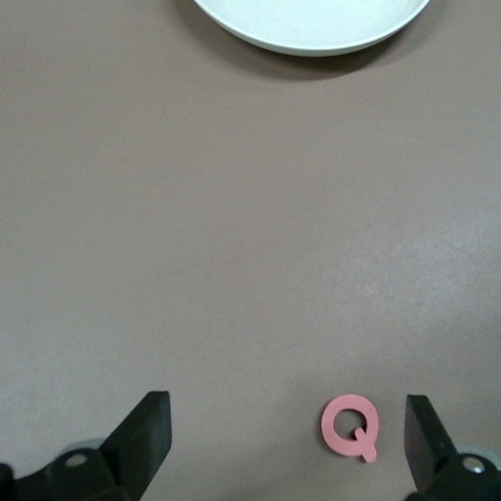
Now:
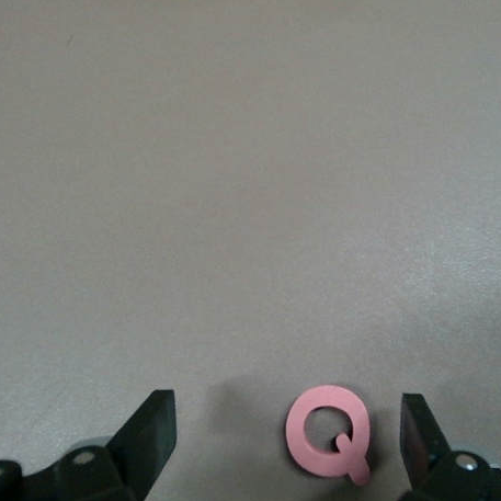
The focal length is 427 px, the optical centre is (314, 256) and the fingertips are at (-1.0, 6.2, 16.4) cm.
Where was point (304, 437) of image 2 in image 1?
[333, 429]
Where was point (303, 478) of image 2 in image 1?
[331, 457]
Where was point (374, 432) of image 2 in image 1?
[380, 427]
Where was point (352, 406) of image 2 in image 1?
[368, 409]
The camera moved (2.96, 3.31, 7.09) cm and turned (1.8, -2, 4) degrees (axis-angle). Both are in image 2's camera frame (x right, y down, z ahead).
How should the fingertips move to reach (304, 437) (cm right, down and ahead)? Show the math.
Match in image 1: (333, 429)
Lens distortion: small
Corrected for the turn = (333, 429) rotated by (-1.8, 2, -4) degrees = (361, 443)
Parallax in x = 361 − 304 = 57 px
Pixels from centre = 361 − 314 = 47 px
Depth = (focal length × move right − pixels from centre × move ahead) ÷ parallax = (427 × 2.96 − 47 × 7.09) ÷ 57 = (1263.92 − 333.23) ÷ 57 = 930.69 ÷ 57 = 16.3 cm
Right of the camera = (x − centre x) × depth ÷ focal length = (304 − 314) × 16.3 ÷ 427 = -0.4 cm
Down from the camera = (y − centre y) × depth ÷ focal length = (437 − 256) × 16.3 ÷ 427 = 6.9 cm
From the fingertips = (right, down, depth) − fingertips = (-0.4, 6.9, 16.3) − (-1.0, 6.2, 16.4) = (0.6, 0.7, -0.1) cm
Between the fingers? yes
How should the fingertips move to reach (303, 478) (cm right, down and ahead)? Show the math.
Match in image 1: (331, 457)
Lens distortion: small
Corrected for the turn = (331, 457) rotated by (-1.8, 2, -4) degrees = (361, 472)
Parallax in x = 361 − 303 = 58 px
Pixels from centre = 361 − 314 = 47 px
Depth = (focal length × move right − pixels from centre × move ahead) ÷ parallax = (427 × 2.96 − 47 × 7.09) ÷ 58 = (1263.92 − 333.23) ÷ 58 = 930.69 ÷ 58 = 16.0 cm
Right of the camera = (x − centre x) × depth ÷ focal length = (303 − 314) × 16.0 ÷ 427 = -0.4 cm
Down from the camera = (y − centre y) × depth ÷ focal length = (478 − 256) × 16.0 ÷ 427 = 8.3 cm
From the fingertips = (right, down, depth) − fingertips = (-0.4, 8.3, 16.0) − (-1.0, 6.2, 16.4) = (0.6, 2.1, -0.4) cm
Between the fingers? no
